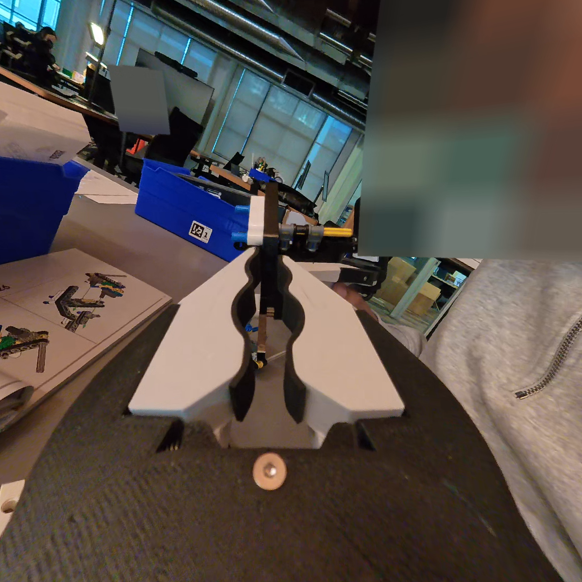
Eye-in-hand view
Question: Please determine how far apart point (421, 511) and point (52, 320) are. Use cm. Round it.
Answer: It's about 26 cm.

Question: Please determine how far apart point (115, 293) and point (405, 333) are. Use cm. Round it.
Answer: It's about 34 cm.

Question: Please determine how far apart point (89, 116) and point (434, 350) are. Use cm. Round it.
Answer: It's about 281 cm.

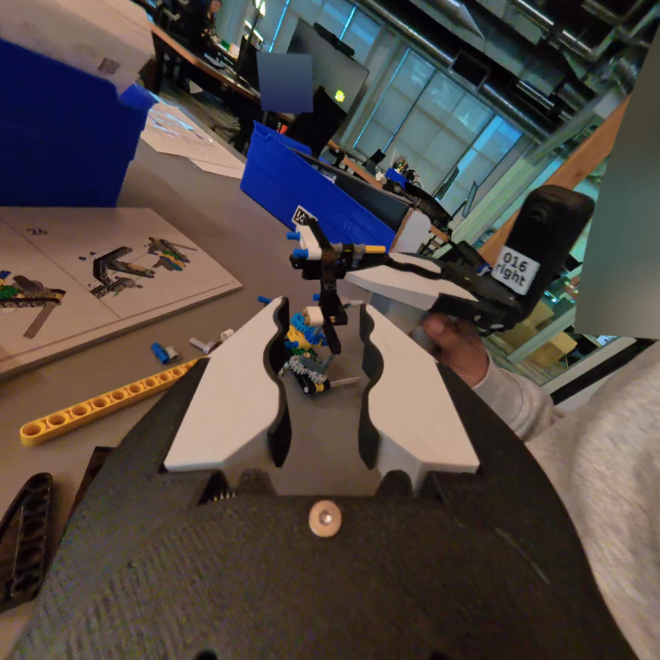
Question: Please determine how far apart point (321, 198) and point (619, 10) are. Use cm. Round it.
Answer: It's about 448 cm.

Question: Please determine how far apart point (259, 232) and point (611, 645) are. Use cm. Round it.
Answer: It's about 43 cm.

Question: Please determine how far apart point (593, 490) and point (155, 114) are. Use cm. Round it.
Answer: It's about 77 cm.

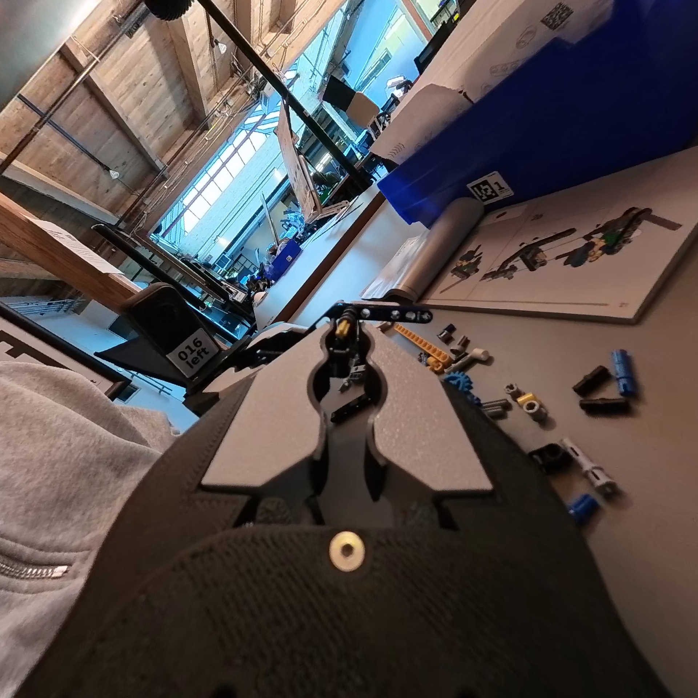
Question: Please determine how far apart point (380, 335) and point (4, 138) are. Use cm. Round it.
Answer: It's about 465 cm.

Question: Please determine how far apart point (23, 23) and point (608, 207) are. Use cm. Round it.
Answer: It's about 288 cm.

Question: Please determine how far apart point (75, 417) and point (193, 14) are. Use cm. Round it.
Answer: It's about 554 cm.

